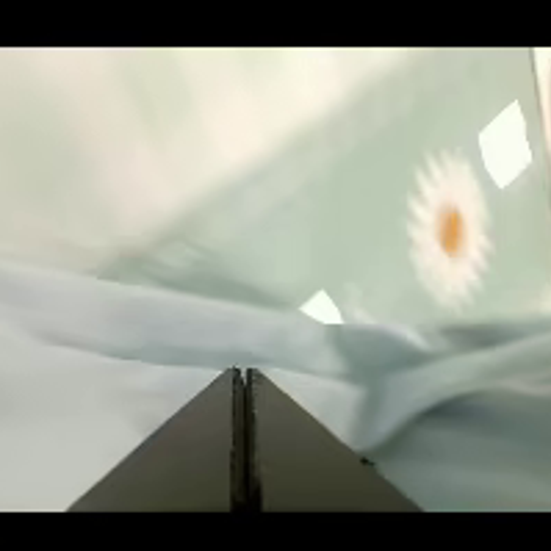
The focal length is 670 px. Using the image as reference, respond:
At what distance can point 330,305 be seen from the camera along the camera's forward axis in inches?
18.01

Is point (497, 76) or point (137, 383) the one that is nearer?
point (137, 383)

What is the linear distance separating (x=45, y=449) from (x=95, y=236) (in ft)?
0.368

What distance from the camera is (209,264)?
15.19 inches

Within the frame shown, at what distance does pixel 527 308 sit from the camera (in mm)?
637

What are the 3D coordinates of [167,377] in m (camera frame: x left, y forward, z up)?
(0.061, 0.375, -0.058)

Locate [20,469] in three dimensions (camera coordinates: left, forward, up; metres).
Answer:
(0.128, 0.327, -0.097)

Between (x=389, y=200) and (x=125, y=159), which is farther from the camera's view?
(x=389, y=200)

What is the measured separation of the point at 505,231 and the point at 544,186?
77 millimetres

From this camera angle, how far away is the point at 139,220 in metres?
0.351

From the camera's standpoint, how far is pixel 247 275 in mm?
406

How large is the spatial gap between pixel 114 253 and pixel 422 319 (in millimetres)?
275

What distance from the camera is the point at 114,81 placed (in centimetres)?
32.9

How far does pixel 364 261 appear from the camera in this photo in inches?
18.76

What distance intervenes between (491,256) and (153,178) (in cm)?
34.7

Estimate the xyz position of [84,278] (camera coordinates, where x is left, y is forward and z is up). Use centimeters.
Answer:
(9.7, 33.5, -0.1)

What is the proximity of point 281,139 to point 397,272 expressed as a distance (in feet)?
0.494

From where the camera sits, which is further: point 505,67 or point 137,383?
point 505,67

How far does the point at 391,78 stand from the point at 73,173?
0.252m

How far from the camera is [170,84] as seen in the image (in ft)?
1.154

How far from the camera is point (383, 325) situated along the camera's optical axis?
1.537 ft
